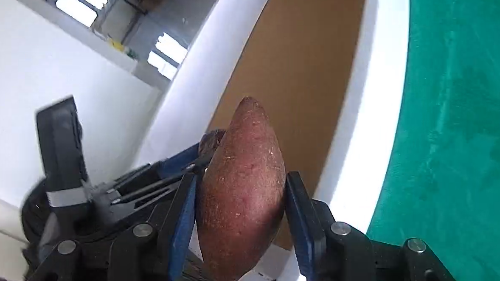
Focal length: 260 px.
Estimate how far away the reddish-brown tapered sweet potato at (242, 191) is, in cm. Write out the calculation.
Physical size ~ 3.4 cm
Edge pixels: (202, 179), (283, 204)
Size in pixels = sqrt((283 - 202)**2 + (204 - 179)**2) = 85 px
Depth = focal length * physical size / size in pixels = 260 * 3.4 / 85 = 10.4 cm
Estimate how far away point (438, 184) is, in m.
0.16
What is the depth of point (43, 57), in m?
1.43
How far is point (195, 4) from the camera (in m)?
2.80
